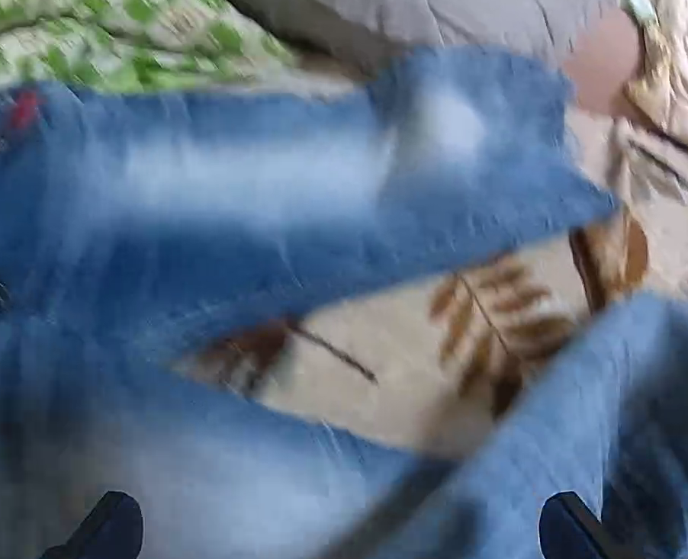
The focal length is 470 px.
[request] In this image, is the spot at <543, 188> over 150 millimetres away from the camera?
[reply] Yes
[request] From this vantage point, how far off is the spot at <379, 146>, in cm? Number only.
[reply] 30.7
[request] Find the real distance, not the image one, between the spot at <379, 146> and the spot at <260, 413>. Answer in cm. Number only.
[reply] 21.2
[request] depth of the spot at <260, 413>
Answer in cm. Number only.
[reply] 15.0
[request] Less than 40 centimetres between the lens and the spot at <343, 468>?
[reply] Yes
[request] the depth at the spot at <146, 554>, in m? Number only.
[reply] 0.118
